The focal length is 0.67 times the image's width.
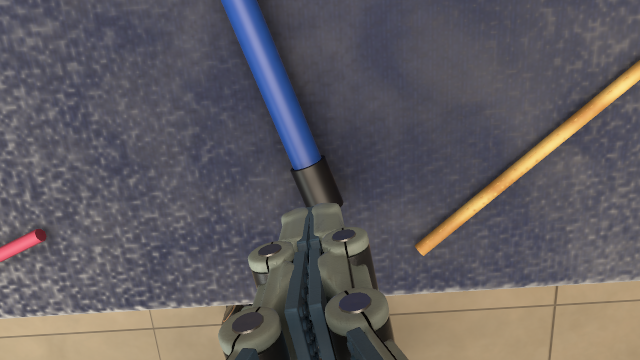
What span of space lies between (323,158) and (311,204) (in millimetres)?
25

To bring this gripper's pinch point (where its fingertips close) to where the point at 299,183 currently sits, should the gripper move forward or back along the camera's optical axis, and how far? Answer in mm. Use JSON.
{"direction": "forward", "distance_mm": 56}

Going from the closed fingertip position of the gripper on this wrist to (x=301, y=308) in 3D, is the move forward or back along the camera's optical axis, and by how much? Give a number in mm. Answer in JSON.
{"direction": "back", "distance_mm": 54}

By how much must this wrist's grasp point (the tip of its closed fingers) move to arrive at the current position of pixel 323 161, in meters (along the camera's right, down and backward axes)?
(0.003, -0.037, -0.055)

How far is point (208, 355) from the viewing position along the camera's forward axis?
1.120 metres

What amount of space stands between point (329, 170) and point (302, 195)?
1.9 centimetres

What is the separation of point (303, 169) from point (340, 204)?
0.028 meters

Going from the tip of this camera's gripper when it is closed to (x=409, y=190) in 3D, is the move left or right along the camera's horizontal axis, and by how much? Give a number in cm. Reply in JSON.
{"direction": "right", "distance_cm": 5.2}

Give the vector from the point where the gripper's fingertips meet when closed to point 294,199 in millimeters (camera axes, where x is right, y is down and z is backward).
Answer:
(-13, -17, -77)

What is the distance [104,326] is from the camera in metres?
1.095

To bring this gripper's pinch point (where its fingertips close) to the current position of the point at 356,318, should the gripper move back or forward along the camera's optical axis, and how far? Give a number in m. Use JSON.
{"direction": "back", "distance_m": 0.067}

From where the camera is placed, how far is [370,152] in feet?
0.783

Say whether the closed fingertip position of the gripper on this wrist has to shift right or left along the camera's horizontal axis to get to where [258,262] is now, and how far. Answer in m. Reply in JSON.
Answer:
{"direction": "left", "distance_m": 0.019}

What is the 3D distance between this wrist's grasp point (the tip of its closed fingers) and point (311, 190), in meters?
0.059

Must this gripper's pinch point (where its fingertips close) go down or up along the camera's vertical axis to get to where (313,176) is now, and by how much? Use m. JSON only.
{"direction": "up", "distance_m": 0.029}

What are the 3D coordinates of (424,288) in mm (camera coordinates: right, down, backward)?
(63, 66, -264)

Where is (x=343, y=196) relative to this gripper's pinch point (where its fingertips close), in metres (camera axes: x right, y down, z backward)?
(0.015, -0.018, -0.076)

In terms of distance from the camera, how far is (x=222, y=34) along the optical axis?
0.724ft

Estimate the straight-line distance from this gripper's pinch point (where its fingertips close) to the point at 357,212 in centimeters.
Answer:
8.3

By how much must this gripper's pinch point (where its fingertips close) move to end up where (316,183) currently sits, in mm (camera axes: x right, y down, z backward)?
(0, -26, -53)
